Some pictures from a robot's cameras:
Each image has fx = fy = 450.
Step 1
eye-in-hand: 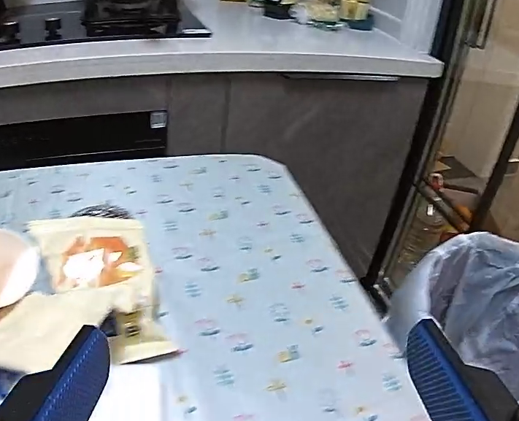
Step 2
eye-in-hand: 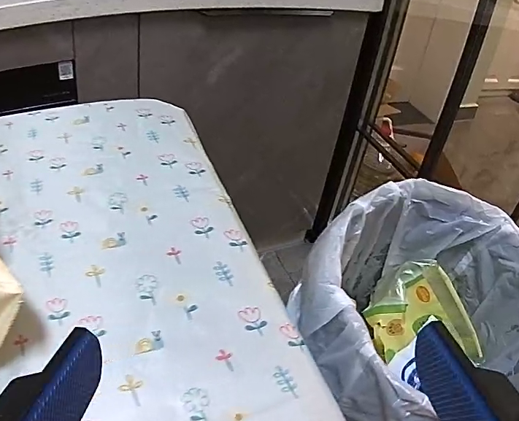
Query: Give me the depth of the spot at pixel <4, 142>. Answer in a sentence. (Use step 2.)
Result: The depth of the spot at pixel <4, 142> is 42.5 centimetres.
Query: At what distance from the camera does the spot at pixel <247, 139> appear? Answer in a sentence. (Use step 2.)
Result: The spot at pixel <247, 139> appears at a camera distance of 101.2 centimetres.
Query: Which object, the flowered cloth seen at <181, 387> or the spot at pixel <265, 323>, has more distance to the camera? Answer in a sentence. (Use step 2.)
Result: Of the two, the flowered cloth seen at <181, 387> and the spot at pixel <265, 323>, the farther is the spot at pixel <265, 323>.
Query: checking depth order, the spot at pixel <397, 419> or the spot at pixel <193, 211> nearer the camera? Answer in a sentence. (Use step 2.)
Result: Comparing the spot at pixel <397, 419> and the spot at pixel <193, 211>, the smaller distance from the camera belongs to the spot at pixel <397, 419>.
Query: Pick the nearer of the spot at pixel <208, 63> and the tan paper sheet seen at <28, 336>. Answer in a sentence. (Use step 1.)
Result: Checking the spot at pixel <208, 63> against the tan paper sheet seen at <28, 336>, the one with less depth is the tan paper sheet seen at <28, 336>.
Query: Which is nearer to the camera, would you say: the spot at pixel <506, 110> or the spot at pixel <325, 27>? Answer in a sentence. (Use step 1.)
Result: Comparing the spot at pixel <506, 110> with the spot at pixel <325, 27>, the nearer to the camera is the spot at pixel <506, 110>.
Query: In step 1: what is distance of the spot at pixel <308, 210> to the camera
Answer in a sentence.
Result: The estimated depth of the spot at pixel <308, 210> from the camera is 53.3 centimetres.
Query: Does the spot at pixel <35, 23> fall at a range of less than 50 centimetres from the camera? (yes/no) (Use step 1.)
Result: no
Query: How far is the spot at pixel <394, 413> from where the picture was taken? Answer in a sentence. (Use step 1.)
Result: The depth at the spot at pixel <394, 413> is 31.9 centimetres.
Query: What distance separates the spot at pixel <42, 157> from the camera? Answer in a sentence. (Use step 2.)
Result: In camera coordinates, the spot at pixel <42, 157> has a depth of 41.0 centimetres.
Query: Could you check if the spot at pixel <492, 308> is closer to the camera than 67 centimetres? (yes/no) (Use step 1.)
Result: yes
